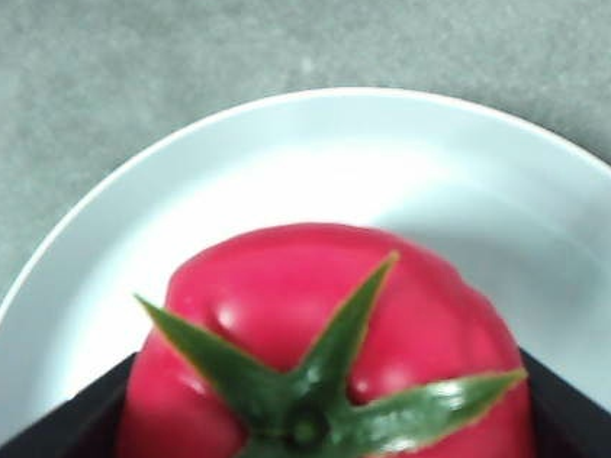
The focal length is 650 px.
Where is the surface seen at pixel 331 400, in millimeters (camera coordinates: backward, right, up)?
(-93, 4, -24)

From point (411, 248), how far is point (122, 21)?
131 mm

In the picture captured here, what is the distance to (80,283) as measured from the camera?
172 millimetres

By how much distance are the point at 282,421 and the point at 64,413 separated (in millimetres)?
32

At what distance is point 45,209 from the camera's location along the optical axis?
19.0 centimetres

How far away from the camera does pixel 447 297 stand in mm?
99

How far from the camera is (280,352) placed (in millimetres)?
96

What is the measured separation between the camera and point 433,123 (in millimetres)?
153

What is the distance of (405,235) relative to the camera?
0.528 ft

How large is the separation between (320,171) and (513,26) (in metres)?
0.06

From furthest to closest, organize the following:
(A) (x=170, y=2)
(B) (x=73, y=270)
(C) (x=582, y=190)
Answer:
(A) (x=170, y=2), (B) (x=73, y=270), (C) (x=582, y=190)

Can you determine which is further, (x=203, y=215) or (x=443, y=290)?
(x=203, y=215)

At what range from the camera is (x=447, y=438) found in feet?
0.30

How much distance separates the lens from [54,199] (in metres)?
0.19

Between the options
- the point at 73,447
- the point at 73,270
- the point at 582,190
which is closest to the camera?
the point at 73,447

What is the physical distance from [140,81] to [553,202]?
11.8 cm

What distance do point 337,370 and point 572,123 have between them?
0.10 metres

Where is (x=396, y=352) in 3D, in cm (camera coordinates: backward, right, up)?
(-9.3, 1.3, -1.8)

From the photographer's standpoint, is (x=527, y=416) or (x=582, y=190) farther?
(x=582, y=190)

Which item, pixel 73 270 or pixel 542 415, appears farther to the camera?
pixel 73 270

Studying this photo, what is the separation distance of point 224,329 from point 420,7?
4.47 inches

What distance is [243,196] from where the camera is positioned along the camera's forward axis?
17.0 centimetres

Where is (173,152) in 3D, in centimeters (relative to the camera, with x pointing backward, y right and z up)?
(-16.4, -3.3, 1.9)
